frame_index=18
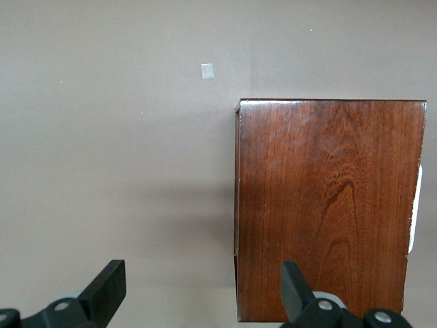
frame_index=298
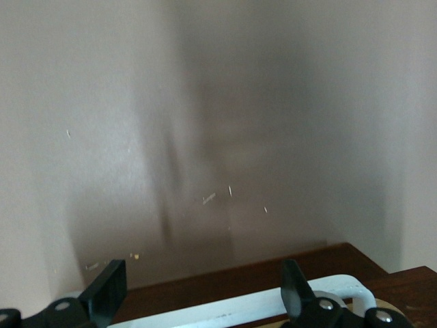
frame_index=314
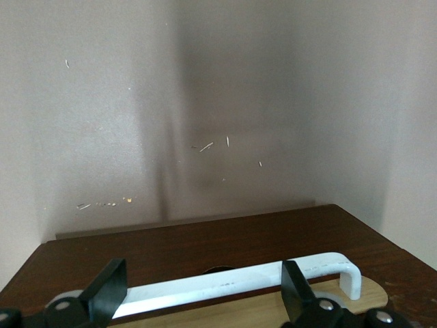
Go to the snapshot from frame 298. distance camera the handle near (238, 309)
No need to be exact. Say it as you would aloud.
One hundred forty-three millimetres
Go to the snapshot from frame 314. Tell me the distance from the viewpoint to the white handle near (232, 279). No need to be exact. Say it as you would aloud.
One hundred fifty-two millimetres
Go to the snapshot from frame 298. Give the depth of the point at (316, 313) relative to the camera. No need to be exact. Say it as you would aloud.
Ninety-nine millimetres
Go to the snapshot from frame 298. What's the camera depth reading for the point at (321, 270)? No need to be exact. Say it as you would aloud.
Two hundred seventy-eight millimetres
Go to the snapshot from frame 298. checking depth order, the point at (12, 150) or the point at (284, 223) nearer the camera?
The point at (12, 150)
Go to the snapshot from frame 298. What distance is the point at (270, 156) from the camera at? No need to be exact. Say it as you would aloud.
Two hundred eighty-seven millimetres
